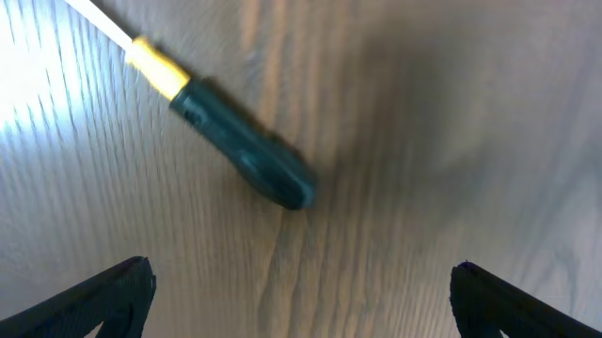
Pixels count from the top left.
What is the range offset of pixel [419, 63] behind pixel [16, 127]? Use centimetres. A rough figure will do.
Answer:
4 cm
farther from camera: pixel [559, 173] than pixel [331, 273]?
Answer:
yes
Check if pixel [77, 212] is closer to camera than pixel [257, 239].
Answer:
yes
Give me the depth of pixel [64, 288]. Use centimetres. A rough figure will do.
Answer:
15 cm
